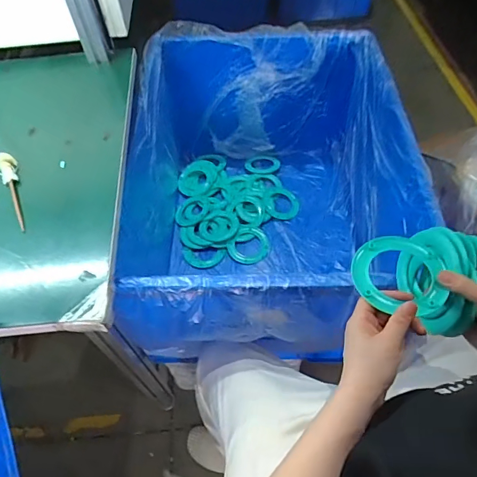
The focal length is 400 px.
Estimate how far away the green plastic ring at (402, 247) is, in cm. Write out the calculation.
Opposite edges: (350, 267), (442, 267)
Physical size: about 10.8 cm
Size in the image = 442 - 350 = 92 px
Distance from the camera = focal length * physical size / size in the image = 400 * 10.8 / 92 = 47.0 cm
